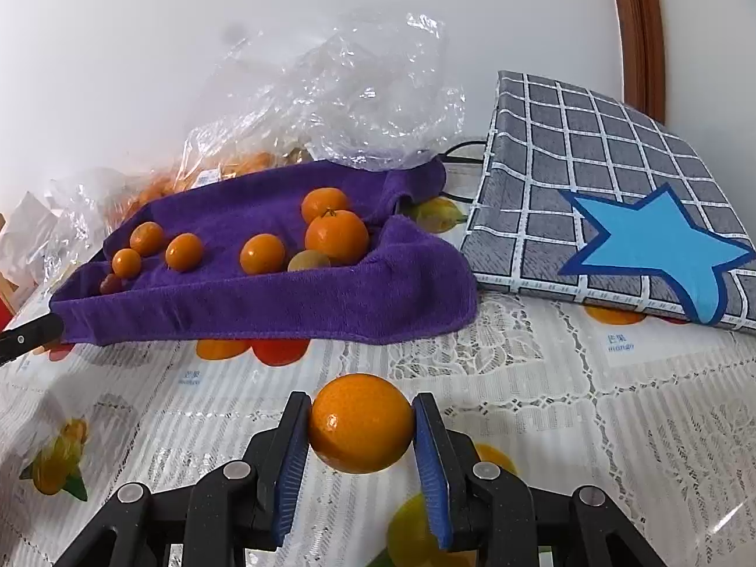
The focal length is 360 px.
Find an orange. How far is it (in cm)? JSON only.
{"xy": [361, 423], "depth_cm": 10.3}
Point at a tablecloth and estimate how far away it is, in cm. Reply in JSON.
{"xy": [617, 439], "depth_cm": 11.9}
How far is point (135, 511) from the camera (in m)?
0.058
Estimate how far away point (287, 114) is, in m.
0.415
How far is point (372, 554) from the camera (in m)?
0.110
